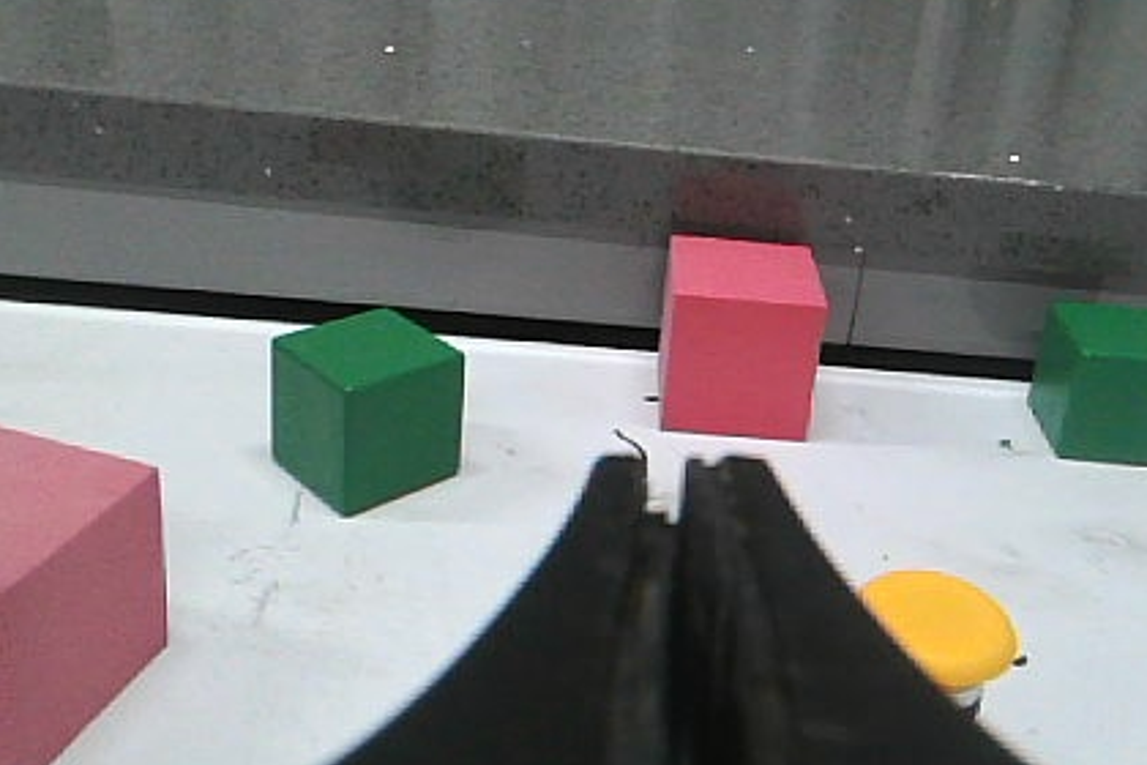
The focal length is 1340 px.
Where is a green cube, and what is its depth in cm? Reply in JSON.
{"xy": [361, 389], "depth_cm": 43.8}
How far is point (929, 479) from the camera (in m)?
0.518
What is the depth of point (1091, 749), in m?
0.387
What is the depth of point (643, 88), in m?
0.638
